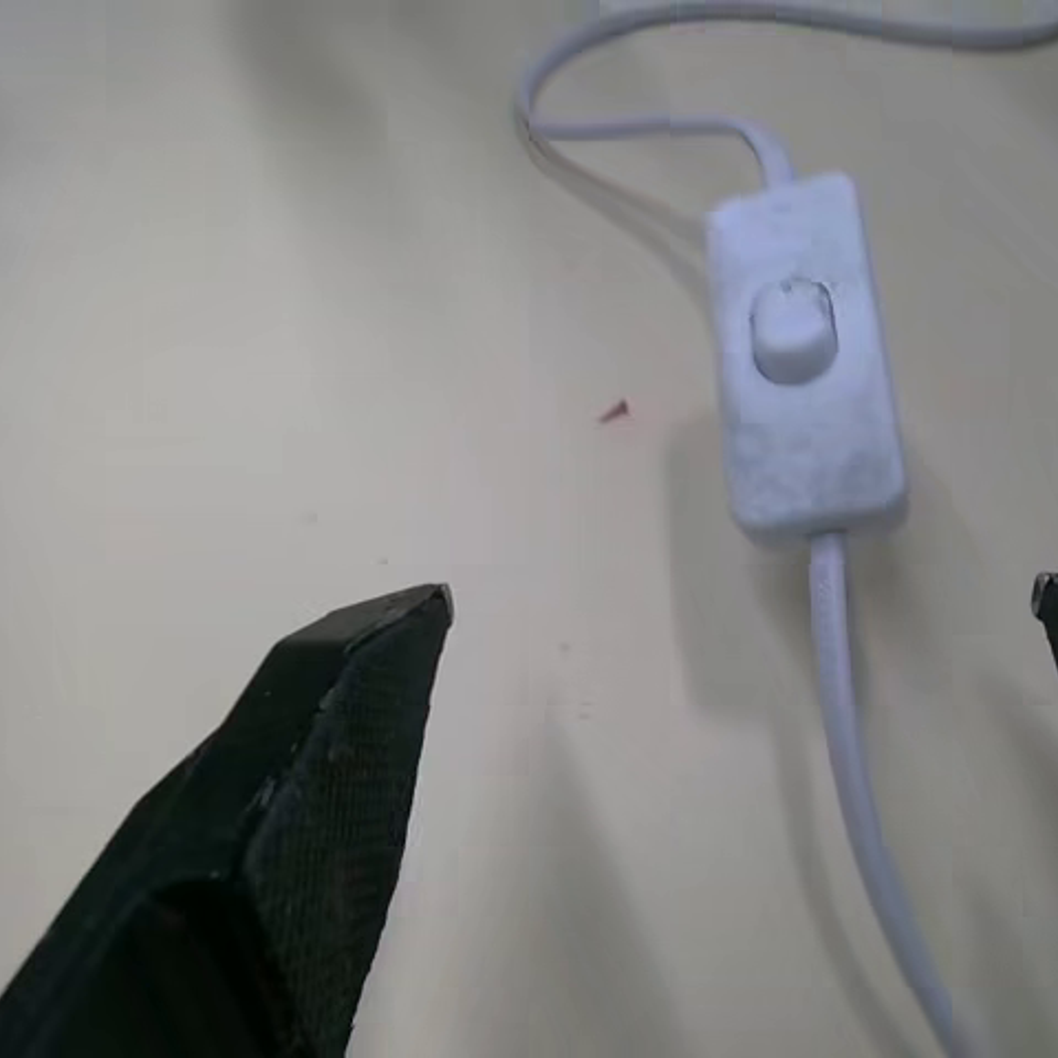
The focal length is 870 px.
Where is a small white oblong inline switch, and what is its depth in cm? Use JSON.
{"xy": [794, 325], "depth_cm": 12.8}
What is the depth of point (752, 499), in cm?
12.8
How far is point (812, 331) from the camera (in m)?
0.127
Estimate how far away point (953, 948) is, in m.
0.129
